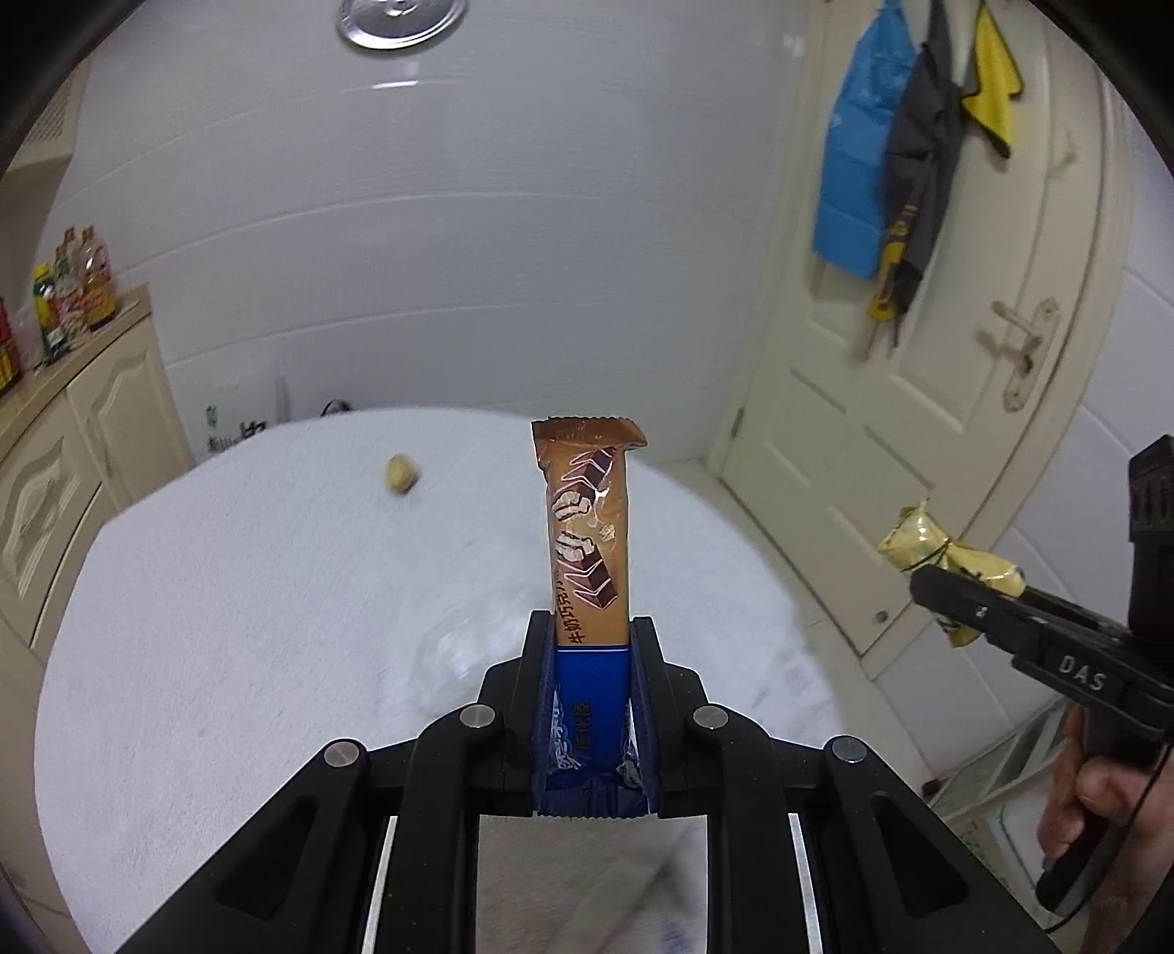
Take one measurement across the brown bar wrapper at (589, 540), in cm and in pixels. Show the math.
Real size ≈ 5.3 cm
Endpoints: (589, 417), (589, 645)
Size in pixels = 645 − 417 = 228 px
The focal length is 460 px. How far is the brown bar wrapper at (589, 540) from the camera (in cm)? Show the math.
Depth = focal length × real size / size in pixels = 460 × 5.3 / 228 = 10.7 cm
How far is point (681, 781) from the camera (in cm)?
6.3
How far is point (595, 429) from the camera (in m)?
0.107
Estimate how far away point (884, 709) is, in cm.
87.8
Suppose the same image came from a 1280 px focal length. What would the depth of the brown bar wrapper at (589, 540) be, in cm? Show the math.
Depth = focal length × real size / size in pixels = 1280 × 5.3 / 228 = 29.8 cm
